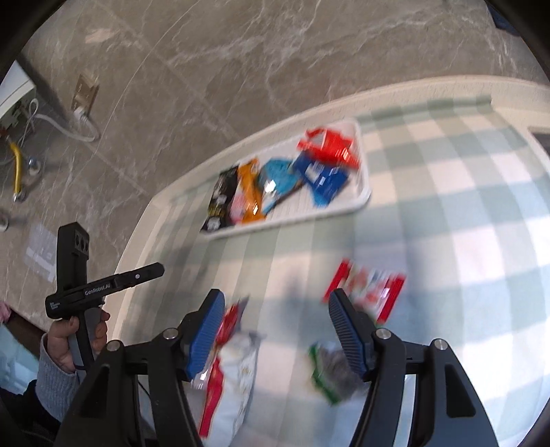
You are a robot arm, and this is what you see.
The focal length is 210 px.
Of the two, point (103, 269) and the red pack at (367, 292), the farther is point (103, 269).
The vector from the red pack at (367, 292) to point (243, 359) has a length of 5.6 inches.
In the depth comparison of the green-and-silver pack at (327, 372) and the red-and-white bag at (230, 371), the closer one is the green-and-silver pack.
The camera sees point (287, 122) at a depth of 14.0 inches.
Straight-line distance, the red-and-white bag at (230, 371) to the green-and-silver pack at (327, 372): 4.0 inches.
